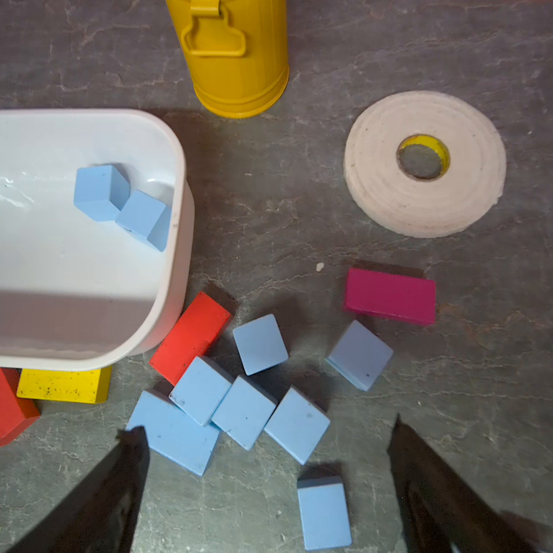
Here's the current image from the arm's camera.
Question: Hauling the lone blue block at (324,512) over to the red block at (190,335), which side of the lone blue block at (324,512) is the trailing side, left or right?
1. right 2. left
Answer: 1

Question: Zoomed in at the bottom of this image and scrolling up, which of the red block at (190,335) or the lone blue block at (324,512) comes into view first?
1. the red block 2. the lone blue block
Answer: 2

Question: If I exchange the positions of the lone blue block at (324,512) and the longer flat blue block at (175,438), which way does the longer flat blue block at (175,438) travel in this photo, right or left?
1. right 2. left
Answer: 1

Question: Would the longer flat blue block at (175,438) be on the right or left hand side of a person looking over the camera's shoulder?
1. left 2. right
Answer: 1

